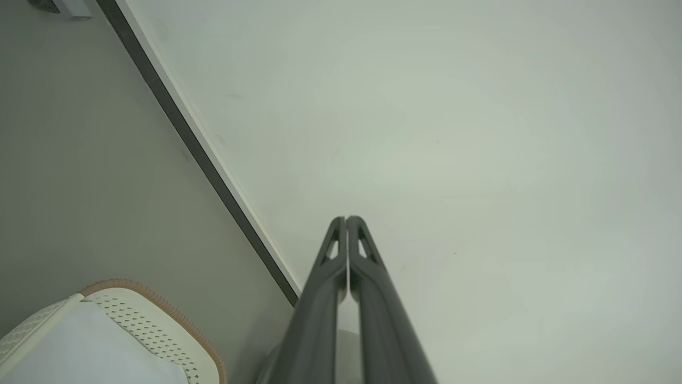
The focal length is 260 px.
Using depth, how far is the spot at pixel (577, 133) from the spot at pixel (172, 203), in cm?
95.3 cm
Depth reading at the spot at pixel (217, 79), in cm?
59.3 cm
Depth to the spot at pixel (172, 203), please. (Unit: cm)
60.5 cm
What's the length of the vector from the spot at pixel (217, 79) to the spot at pixel (225, 182), in cm?
26.4 cm
Estimate depth: the spot at pixel (551, 154). (Unit: cm)
59.6 cm
